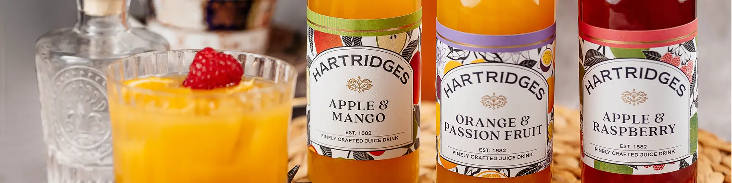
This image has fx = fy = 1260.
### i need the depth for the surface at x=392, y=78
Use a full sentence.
In camera coordinates, the surface at x=392, y=78 has a depth of 0.670 m.

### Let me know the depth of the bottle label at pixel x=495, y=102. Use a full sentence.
The photo places the bottle label at pixel x=495, y=102 at a depth of 0.632 m.

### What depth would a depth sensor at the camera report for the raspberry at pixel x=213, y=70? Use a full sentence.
From the look of it, the raspberry at pixel x=213, y=70 is 0.625 m from the camera.

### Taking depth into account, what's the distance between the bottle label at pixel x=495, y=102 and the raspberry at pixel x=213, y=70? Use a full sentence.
The 3D distance between the bottle label at pixel x=495, y=102 and the raspberry at pixel x=213, y=70 comes to 0.141 m.

